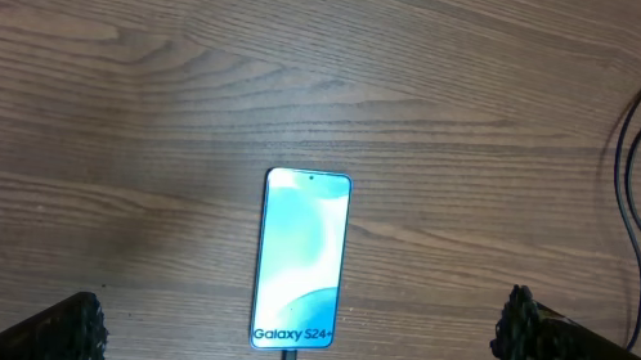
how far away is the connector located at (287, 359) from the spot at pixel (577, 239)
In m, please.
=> 0.335 m
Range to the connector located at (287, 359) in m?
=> 0.375 m
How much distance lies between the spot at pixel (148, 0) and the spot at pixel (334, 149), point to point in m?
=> 0.192 m
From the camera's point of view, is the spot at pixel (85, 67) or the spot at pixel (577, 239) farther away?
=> the spot at pixel (577, 239)
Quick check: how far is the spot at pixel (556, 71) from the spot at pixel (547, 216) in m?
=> 0.152 m
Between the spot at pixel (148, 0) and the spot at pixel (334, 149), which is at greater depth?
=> the spot at pixel (334, 149)
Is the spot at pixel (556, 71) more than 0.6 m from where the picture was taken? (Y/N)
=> N
